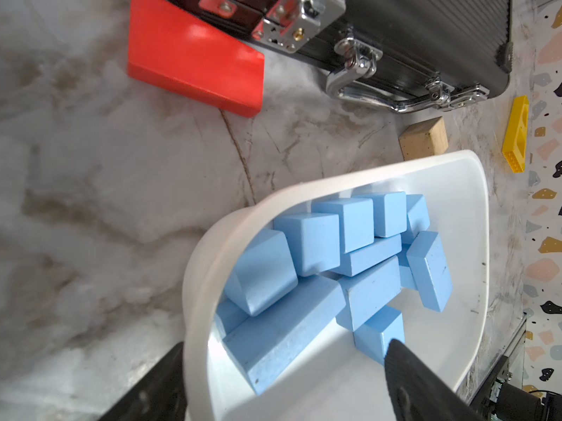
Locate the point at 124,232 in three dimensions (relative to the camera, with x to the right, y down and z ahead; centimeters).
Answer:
(-6.9, 0.9, 10.8)

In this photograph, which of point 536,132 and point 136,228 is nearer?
point 136,228

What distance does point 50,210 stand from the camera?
0.10 metres

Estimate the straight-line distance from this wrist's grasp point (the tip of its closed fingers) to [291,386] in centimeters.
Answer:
8.8

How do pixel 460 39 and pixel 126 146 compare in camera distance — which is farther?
pixel 460 39

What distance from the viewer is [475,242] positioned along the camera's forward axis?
0.16 m

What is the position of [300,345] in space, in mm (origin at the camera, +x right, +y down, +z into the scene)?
(9, 59, 109)

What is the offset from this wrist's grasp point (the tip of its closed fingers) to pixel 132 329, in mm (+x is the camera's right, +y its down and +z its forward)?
(-71, -2, 15)

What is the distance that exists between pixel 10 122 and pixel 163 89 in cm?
5.4

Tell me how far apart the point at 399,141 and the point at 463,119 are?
0.551 feet

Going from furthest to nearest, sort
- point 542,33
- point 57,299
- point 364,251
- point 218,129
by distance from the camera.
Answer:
point 542,33
point 364,251
point 218,129
point 57,299

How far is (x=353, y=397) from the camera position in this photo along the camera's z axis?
0.16 meters

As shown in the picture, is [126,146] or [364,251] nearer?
[126,146]

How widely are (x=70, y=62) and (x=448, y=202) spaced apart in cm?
22.9

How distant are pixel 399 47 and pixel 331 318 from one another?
14.7cm

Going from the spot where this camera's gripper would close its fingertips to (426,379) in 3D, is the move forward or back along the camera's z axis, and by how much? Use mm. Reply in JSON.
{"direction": "back", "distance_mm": 26}

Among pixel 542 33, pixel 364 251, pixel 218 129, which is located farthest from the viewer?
pixel 542 33

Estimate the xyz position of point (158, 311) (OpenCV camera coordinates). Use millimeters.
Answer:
(-59, 46, 115)

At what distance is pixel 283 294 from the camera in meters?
0.12

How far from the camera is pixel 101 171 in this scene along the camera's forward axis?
103 millimetres

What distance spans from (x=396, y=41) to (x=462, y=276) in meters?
0.16

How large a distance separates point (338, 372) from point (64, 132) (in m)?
0.21

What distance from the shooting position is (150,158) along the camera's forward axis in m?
0.11

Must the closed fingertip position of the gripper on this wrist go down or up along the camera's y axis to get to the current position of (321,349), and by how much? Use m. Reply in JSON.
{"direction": "down", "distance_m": 0.044}

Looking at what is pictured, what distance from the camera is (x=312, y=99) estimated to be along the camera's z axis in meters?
0.17

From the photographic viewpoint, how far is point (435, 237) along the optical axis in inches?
6.69

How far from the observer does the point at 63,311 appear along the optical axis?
0.317ft
